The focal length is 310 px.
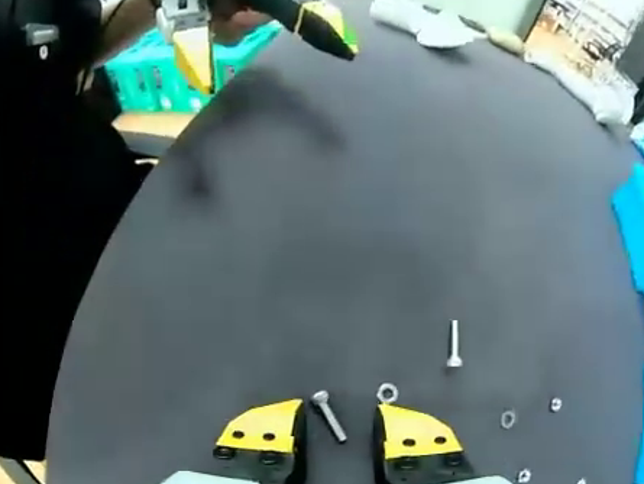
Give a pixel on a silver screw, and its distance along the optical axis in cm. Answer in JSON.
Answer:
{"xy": [329, 416], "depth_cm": 11.8}

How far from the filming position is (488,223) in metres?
0.18

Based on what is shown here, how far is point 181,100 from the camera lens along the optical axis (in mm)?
1243

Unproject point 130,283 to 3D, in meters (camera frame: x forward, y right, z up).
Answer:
(0.145, -0.106, -0.021)

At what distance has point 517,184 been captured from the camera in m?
0.20

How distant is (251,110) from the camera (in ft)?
0.70

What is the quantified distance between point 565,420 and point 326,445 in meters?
0.14

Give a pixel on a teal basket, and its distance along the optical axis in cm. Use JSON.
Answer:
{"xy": [161, 70], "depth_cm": 112.5}

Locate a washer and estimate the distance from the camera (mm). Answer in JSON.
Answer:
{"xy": [387, 393], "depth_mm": 127}

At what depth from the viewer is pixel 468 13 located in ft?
3.52

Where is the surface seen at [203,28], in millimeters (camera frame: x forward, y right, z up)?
(131, -67, 119)

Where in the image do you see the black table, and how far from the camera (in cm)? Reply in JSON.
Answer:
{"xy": [298, 222], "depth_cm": 16.8}

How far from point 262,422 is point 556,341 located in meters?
0.17

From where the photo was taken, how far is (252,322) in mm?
140

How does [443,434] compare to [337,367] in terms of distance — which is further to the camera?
[337,367]

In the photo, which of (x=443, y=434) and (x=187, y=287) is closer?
(x=443, y=434)

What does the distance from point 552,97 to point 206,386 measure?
485mm

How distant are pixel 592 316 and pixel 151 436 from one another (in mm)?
280

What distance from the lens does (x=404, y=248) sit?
0.540ft

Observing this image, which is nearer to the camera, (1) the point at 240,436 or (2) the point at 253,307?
(1) the point at 240,436

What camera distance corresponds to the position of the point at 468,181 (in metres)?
0.19
